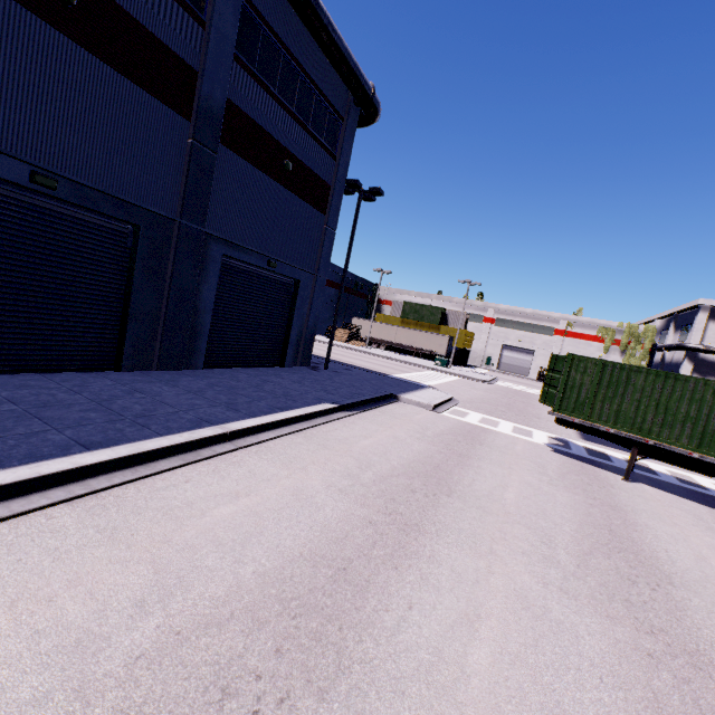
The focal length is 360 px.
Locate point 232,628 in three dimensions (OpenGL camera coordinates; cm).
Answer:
(-122, -264, -349)

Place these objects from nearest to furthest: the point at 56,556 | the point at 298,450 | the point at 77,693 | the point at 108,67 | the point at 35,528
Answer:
the point at 77,693
the point at 56,556
the point at 35,528
the point at 298,450
the point at 108,67

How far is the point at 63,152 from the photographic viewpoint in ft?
28.1

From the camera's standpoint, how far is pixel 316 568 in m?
4.56

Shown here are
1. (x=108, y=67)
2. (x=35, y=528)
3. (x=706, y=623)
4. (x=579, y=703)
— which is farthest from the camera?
(x=108, y=67)

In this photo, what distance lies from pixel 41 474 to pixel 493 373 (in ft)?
175

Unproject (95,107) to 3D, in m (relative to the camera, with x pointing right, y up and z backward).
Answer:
(-6.54, 6.24, -8.93)

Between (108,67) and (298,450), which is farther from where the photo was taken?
(108,67)

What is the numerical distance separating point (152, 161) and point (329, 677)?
12.6 meters

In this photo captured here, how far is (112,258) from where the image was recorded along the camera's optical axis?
10.4m

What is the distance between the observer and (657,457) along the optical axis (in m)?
11.0

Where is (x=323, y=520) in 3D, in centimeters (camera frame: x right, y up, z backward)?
(-54, -258, -567)

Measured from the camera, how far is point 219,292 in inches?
550

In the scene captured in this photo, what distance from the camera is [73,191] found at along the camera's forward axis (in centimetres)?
891

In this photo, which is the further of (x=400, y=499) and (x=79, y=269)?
(x=79, y=269)

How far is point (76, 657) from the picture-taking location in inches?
116

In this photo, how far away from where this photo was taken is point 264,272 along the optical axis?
1593 cm

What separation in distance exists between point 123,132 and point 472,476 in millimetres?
12850

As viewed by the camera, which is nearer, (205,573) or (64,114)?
(205,573)

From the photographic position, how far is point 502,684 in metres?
3.49

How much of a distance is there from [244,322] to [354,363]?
45.0 ft

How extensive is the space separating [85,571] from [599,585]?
688 cm

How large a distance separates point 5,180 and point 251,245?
292 inches
